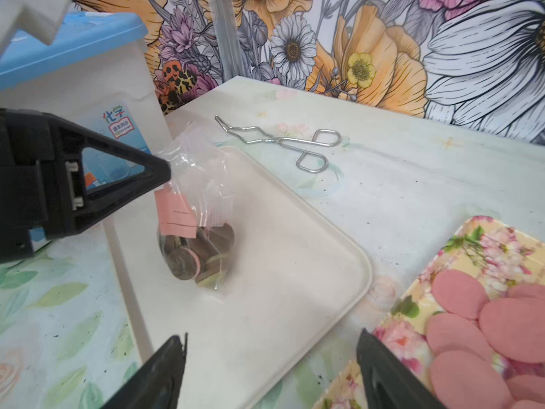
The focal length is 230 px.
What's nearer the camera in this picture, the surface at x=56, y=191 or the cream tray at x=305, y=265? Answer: the surface at x=56, y=191
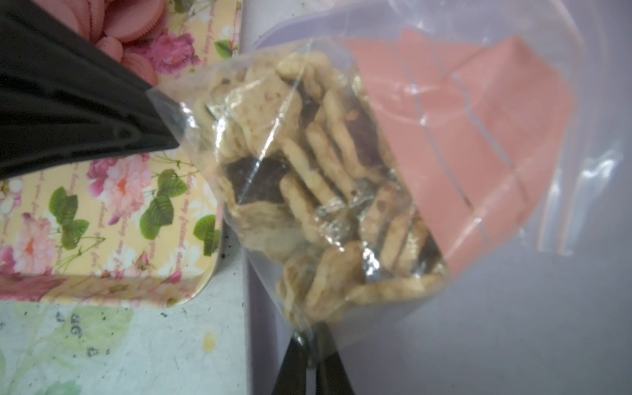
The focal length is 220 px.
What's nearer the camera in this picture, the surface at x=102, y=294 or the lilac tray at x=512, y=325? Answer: the lilac tray at x=512, y=325
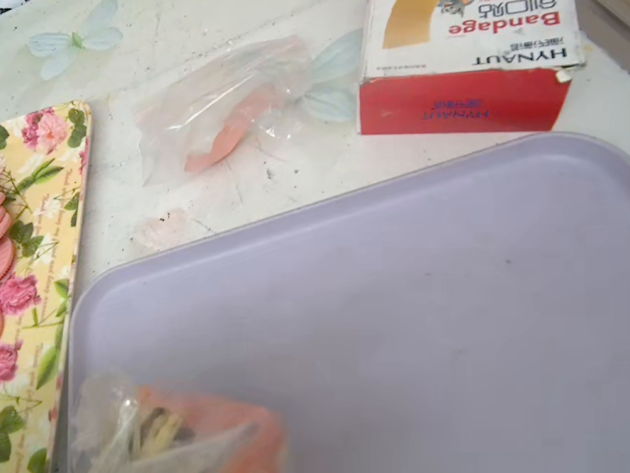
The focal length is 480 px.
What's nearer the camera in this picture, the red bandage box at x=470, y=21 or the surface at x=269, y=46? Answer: the red bandage box at x=470, y=21
